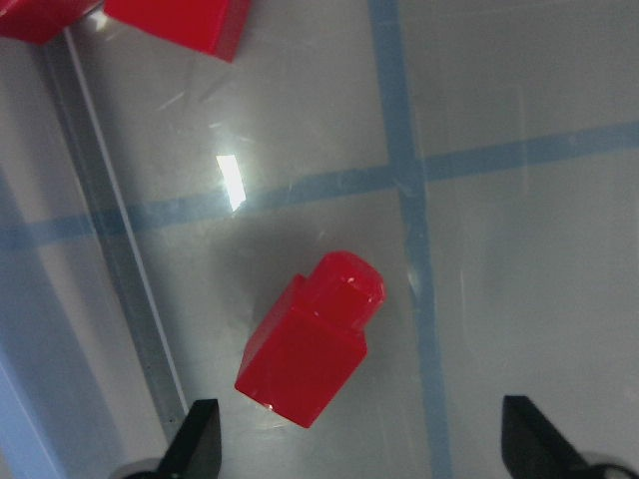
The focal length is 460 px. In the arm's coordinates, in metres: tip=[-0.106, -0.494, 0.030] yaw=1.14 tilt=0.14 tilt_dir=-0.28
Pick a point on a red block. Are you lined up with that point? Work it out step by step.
Red block: at (307, 346)
Where the gripper would land: (350, 356)
Gap right in the image: about -0.016 m
Gap up in the image: about 0.023 m
Image right, in the arm's axes = (cos(yaw), sin(yaw)) = (cos(1.14), sin(1.14)) = (0.418, 0.909)
Image up, in the arm's axes = (-sin(yaw), cos(yaw)) = (-0.909, 0.418)
Move = gap right * image right + gap up * image up = -0.016 * (0.418, 0.909) + 0.023 * (-0.909, 0.418) = (-0.028, -0.005) m
Target = tip + move = (-0.106, -0.494) + (-0.028, -0.005) = (-0.134, -0.499) m
Length of the move = sqrt((-0.028)^2 + (-0.005)^2) = 0.028 m
Lined up (within 0.02 m)? 0.028 >= 0.02, so no
